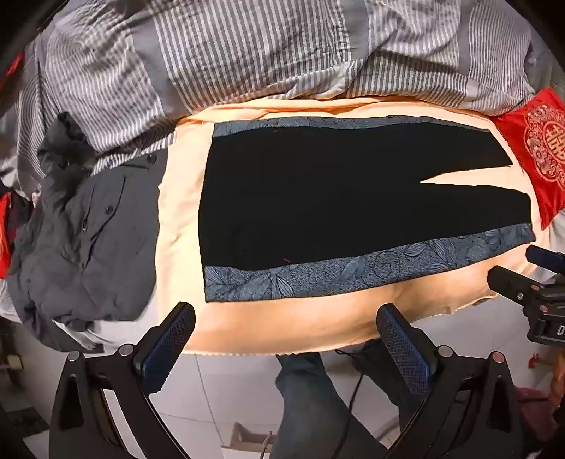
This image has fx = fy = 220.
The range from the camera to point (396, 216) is 33.1cm.
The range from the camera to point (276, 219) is 33.8cm.
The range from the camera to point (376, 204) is 33.9cm.
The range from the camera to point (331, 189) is 35.1cm.
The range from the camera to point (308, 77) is 36.8cm.
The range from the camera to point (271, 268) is 32.1cm.
